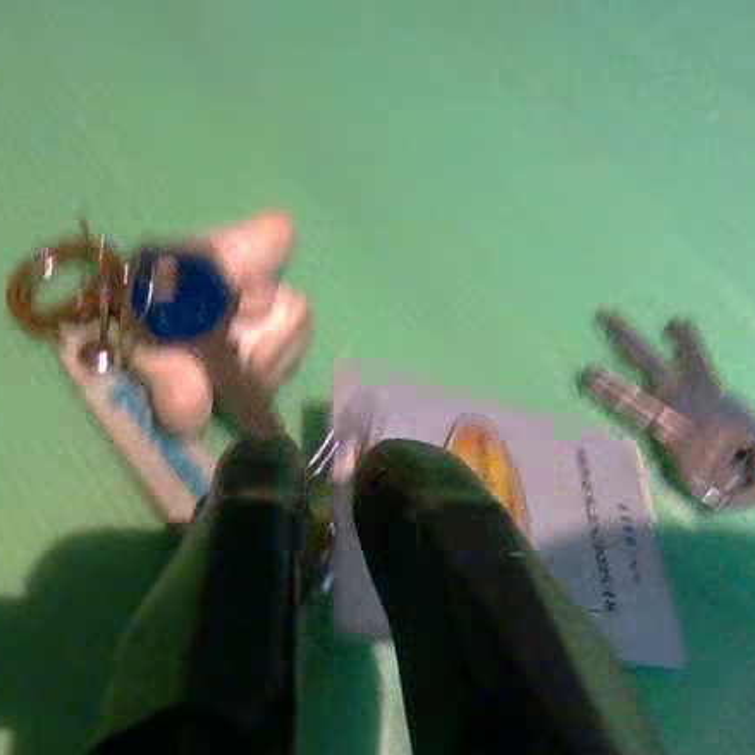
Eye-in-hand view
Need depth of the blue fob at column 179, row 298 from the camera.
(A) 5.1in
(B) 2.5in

A

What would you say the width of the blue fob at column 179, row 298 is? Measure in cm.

1.9cm

